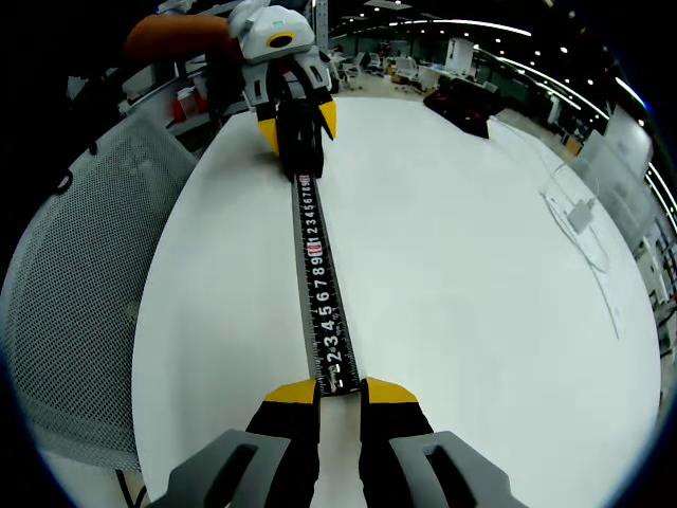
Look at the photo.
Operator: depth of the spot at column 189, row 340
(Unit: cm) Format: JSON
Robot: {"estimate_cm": 13.4}
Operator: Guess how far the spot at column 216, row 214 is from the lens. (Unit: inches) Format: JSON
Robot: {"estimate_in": 8.1}
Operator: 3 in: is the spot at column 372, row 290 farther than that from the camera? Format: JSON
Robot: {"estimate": true}
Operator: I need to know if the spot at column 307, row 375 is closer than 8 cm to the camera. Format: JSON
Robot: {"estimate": false}
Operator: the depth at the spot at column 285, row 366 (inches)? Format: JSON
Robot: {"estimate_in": 5.1}
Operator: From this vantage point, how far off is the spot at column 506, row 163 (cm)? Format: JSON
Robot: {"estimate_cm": 29.9}
